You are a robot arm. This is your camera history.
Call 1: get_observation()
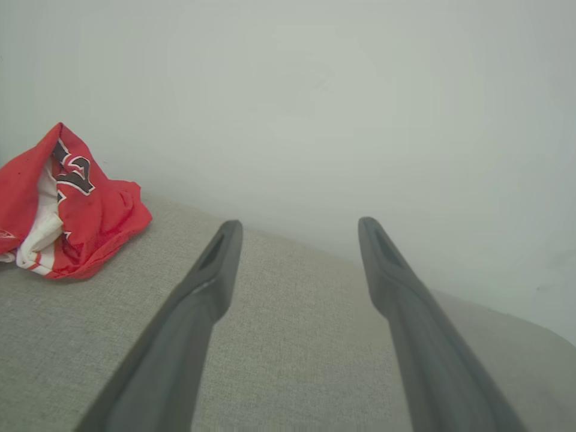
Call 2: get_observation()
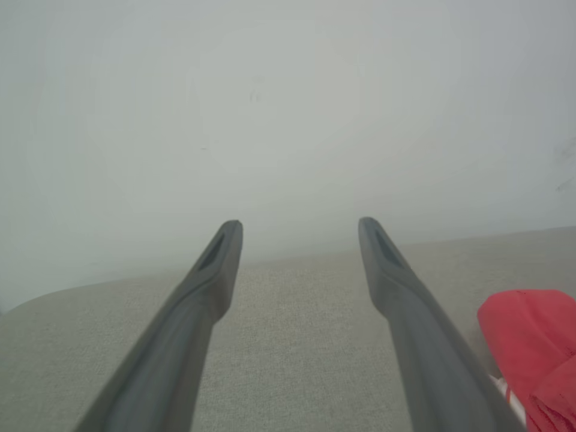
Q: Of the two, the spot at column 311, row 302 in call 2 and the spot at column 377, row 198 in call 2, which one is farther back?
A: spot at column 377, row 198 in call 2
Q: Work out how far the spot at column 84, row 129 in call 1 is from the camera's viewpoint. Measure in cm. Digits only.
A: 63.7
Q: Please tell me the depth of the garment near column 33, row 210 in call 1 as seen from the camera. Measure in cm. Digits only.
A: 30.4
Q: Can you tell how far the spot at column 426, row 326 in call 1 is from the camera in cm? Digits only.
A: 6.3
